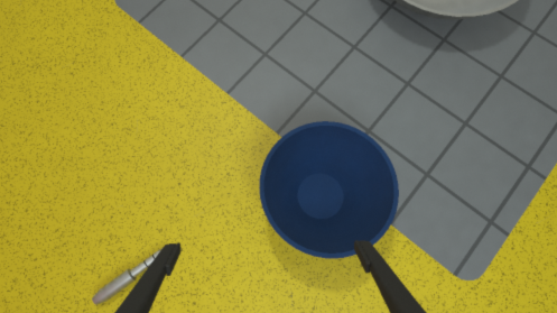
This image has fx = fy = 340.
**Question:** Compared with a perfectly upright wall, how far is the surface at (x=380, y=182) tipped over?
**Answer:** about 29°

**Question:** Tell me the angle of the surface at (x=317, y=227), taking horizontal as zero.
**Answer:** about 55°

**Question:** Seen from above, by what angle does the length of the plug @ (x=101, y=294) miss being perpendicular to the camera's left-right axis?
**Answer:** about 51°

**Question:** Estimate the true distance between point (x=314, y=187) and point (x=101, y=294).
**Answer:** about 17.6 cm

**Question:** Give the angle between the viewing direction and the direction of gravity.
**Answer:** about 16°

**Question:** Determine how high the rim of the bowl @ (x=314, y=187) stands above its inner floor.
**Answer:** about 4.1 cm

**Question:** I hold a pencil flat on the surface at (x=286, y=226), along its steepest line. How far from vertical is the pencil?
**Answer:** about 29°

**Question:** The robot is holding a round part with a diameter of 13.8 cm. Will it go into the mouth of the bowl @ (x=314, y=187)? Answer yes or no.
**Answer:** no

